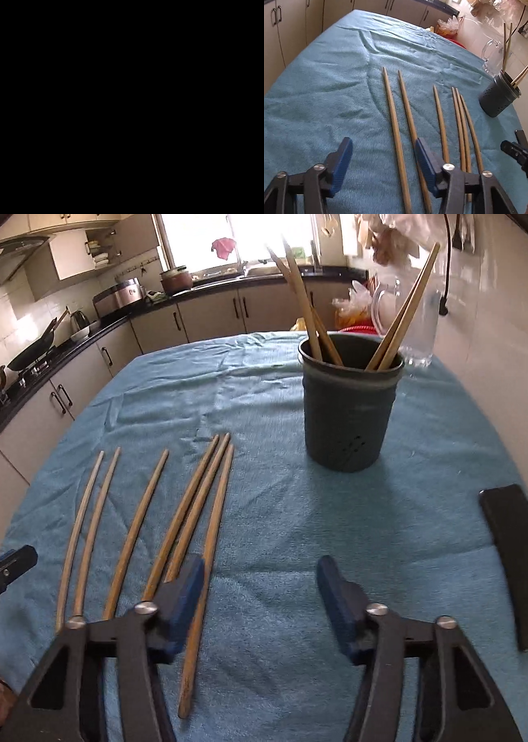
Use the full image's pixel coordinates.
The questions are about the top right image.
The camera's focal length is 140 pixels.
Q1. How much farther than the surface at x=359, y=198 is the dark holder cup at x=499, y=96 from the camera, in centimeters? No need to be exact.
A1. 14 cm.

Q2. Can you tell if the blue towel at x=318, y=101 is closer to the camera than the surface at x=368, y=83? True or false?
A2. True.

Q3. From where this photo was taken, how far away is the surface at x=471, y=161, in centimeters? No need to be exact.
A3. 19 cm.

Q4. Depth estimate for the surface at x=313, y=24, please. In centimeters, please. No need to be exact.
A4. 105 cm.

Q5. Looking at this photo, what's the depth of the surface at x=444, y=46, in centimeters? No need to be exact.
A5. 46 cm.

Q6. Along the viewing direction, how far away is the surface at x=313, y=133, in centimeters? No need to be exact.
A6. 14 cm.

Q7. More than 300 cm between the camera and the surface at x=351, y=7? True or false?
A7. False.

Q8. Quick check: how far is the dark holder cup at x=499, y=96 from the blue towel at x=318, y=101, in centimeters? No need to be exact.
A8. 36 cm.

